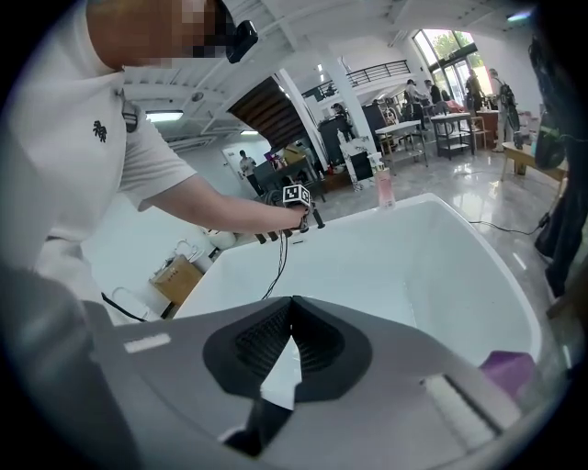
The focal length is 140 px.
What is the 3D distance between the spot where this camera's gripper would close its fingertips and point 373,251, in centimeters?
66.5

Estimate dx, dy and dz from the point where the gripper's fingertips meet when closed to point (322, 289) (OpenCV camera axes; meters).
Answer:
(0.175, 0.315, 0.695)

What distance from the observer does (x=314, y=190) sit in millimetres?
2830

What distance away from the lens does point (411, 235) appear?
0.538 meters

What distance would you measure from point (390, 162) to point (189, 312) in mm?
3578

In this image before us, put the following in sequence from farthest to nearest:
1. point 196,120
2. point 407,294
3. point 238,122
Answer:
point 238,122 > point 196,120 > point 407,294

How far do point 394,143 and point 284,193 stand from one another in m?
3.148

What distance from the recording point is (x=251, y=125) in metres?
3.131

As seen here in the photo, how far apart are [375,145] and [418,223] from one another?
2.510m

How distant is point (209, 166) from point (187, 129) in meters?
1.152

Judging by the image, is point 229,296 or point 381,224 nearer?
point 381,224

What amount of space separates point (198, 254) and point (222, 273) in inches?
63.69

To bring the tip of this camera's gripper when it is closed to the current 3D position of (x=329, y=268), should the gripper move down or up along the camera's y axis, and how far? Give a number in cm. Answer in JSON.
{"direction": "down", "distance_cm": 16.4}

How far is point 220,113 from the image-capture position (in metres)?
2.260

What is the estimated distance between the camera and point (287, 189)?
480 mm

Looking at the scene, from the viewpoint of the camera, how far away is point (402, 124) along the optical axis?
166.2 centimetres

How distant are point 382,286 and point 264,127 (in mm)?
4366

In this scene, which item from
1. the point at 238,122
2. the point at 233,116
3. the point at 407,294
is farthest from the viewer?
the point at 238,122

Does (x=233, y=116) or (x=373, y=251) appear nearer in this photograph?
(x=373, y=251)

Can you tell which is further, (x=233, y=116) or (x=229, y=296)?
(x=233, y=116)

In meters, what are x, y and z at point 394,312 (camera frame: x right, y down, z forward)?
(0.523, 0.434, 0.568)

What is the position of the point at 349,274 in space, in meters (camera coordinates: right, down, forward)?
(0.304, 0.245, 0.717)

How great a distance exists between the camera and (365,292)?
2.318 ft

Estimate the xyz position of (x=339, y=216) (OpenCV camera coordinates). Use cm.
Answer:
(62.1, -18.7, 186.1)

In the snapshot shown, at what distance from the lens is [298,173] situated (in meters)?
2.863

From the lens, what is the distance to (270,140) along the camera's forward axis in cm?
389.4

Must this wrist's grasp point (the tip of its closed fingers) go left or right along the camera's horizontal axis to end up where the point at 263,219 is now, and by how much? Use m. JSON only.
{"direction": "left", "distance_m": 0.079}
